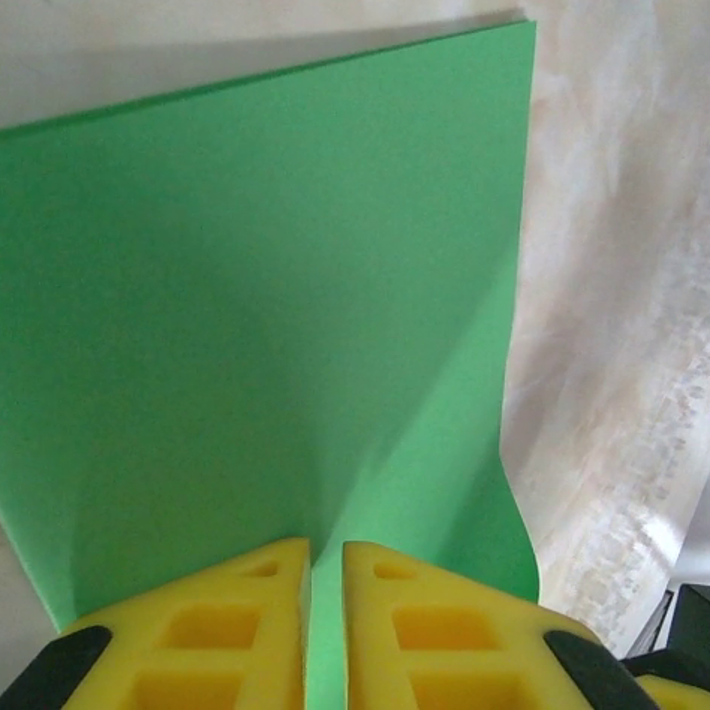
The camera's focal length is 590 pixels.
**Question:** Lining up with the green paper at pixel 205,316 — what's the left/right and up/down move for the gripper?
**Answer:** left: 1.4 centimeters, up: 4.7 centimeters

